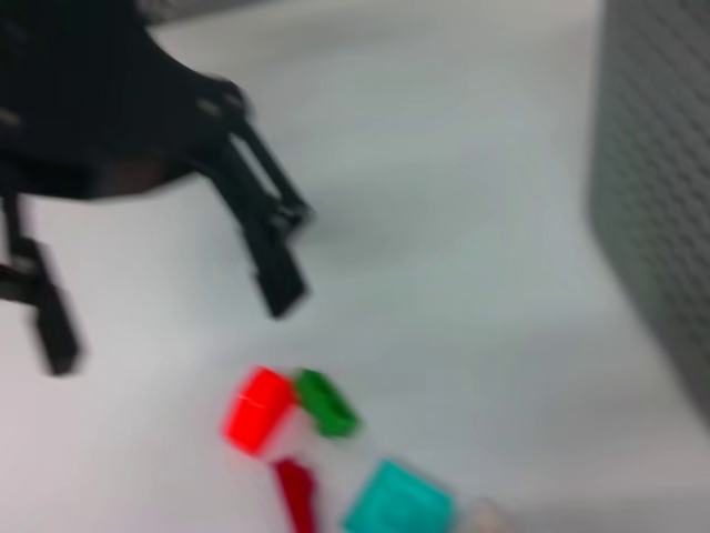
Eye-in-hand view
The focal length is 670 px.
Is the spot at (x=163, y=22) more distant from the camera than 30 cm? Yes.
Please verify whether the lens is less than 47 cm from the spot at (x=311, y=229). Yes.
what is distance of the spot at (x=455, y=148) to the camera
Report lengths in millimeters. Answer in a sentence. The estimated depth of the spot at (x=455, y=148) from the camera is 394 mm.
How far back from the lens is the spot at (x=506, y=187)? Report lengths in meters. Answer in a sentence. The spot at (x=506, y=187) lies at roughly 0.367 m from the camera.
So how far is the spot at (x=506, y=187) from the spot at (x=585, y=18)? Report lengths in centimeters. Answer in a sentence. The straight-line distance between the spot at (x=506, y=187) and the spot at (x=585, y=18) is 18.5 cm.
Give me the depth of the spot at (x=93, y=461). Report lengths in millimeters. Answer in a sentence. Relative to the camera, the spot at (x=93, y=461) sits at a depth of 286 mm.
